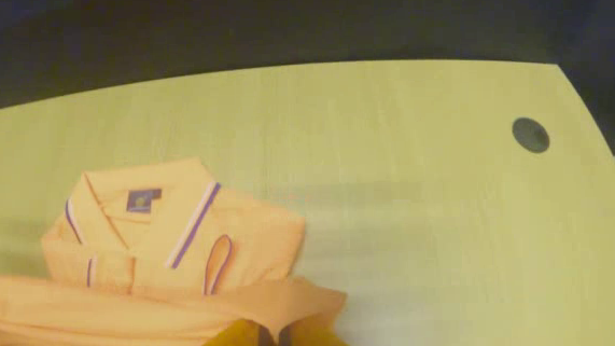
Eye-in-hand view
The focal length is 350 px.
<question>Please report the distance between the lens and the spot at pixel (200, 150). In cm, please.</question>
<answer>39.0 cm</answer>
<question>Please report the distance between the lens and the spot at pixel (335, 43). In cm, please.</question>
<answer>41.5 cm</answer>
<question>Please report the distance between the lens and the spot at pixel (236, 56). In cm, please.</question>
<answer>42.7 cm</answer>
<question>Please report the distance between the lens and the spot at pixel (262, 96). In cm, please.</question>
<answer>43.3 cm</answer>
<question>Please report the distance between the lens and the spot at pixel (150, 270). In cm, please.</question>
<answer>30.2 cm</answer>
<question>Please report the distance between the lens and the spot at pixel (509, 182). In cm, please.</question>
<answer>34.0 cm</answer>
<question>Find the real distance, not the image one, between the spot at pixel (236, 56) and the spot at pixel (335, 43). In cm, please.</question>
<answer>13.2 cm</answer>
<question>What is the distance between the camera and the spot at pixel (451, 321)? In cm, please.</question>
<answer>26.5 cm</answer>
